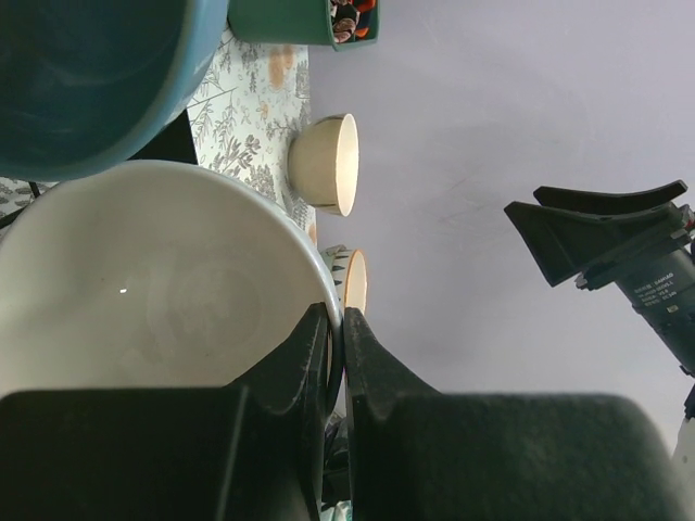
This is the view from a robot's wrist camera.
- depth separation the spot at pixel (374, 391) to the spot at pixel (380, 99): 48.0 cm.
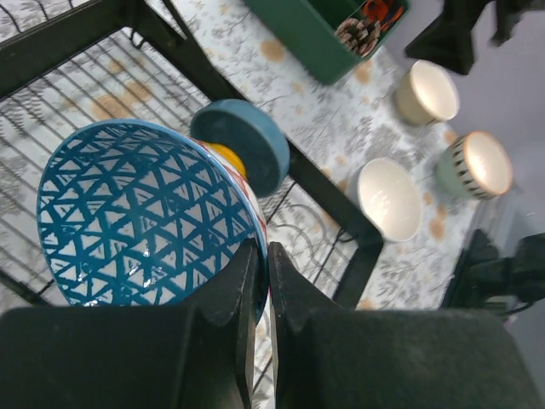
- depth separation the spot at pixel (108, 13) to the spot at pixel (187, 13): 11.9 cm.
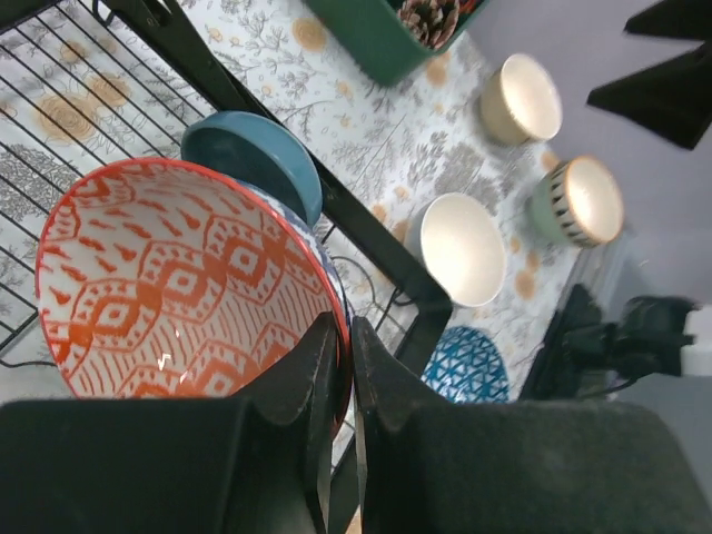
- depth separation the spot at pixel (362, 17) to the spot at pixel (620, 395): 18.8 cm.
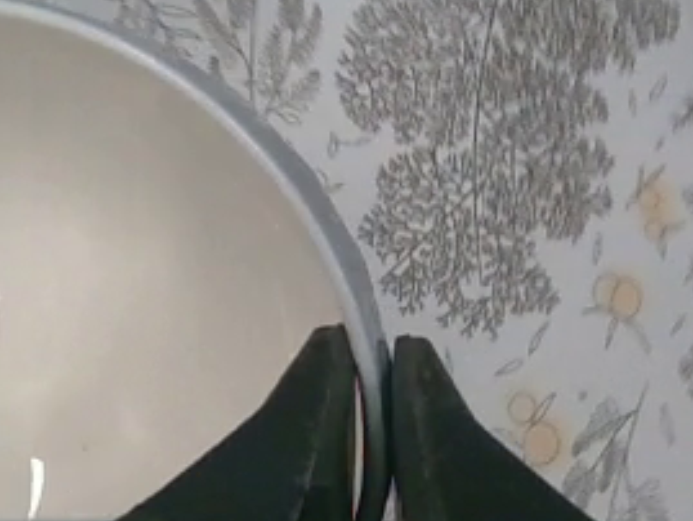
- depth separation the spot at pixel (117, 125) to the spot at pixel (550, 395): 12.7 cm.
